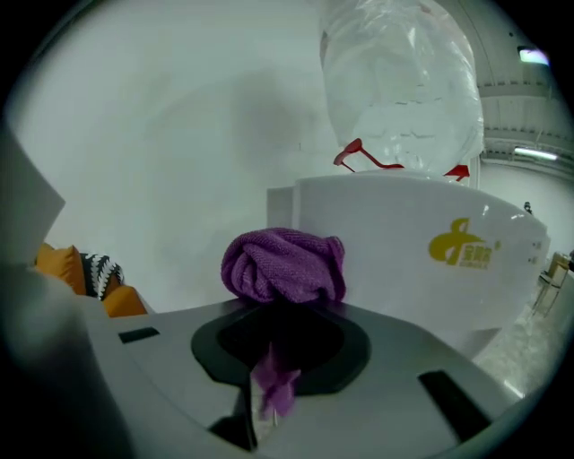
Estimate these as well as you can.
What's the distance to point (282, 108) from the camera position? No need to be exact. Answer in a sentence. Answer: Point (282, 108) lies at roughly 31cm from the camera.
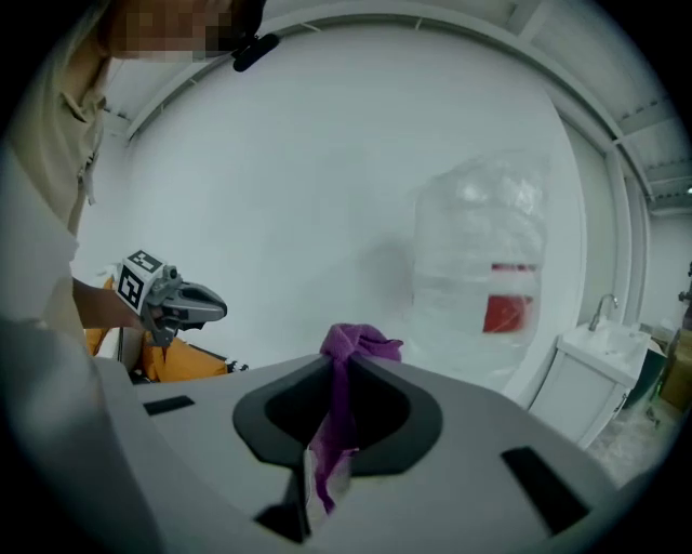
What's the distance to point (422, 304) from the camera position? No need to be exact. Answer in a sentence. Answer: Point (422, 304) lies at roughly 56cm from the camera.
